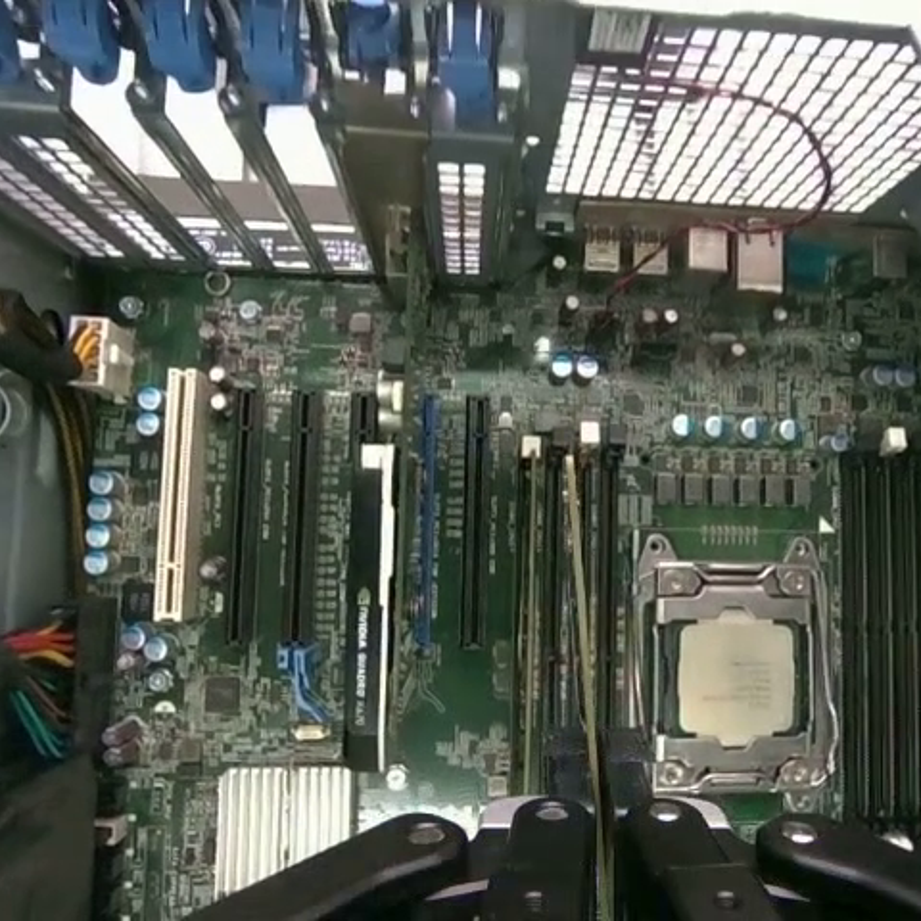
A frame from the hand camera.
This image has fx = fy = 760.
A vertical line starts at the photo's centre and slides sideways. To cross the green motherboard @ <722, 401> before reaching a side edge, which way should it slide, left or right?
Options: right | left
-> right
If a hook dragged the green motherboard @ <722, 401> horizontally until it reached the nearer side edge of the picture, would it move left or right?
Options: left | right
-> right
